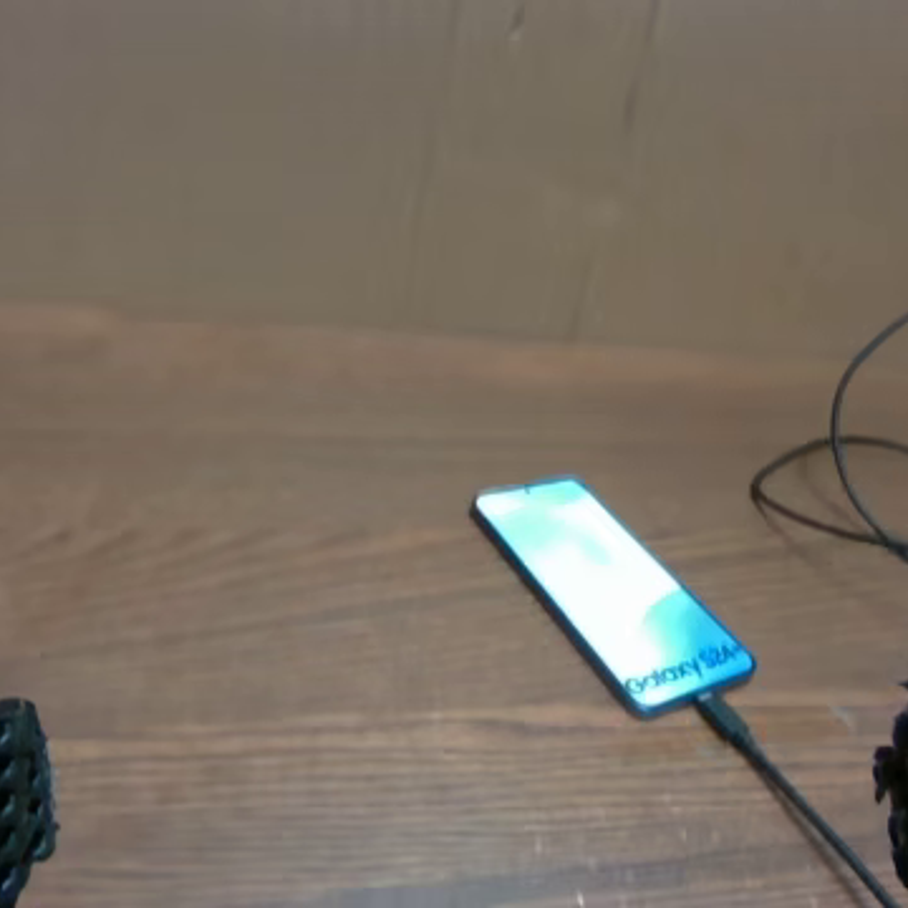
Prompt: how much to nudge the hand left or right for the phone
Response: 0.094 m to the right

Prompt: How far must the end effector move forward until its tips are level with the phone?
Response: around 0.246 m

